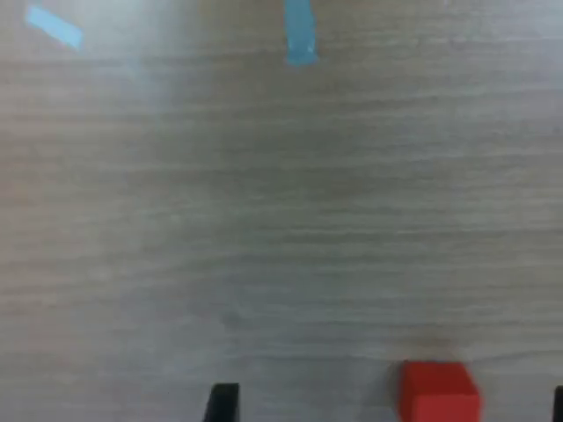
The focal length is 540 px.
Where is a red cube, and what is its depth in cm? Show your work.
Pixel: (438, 390)
Edge pixels: (400, 391), (478, 391)
Apparent span = 478 - 400 = 78 px
Real span: about 3.1 cm
Distance from the camera = focal length * real span / apparent span = 540 * 3.1 / 78 = 21.5 cm
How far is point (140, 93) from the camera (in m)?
0.210
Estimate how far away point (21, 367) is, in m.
0.236
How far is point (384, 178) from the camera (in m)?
0.214
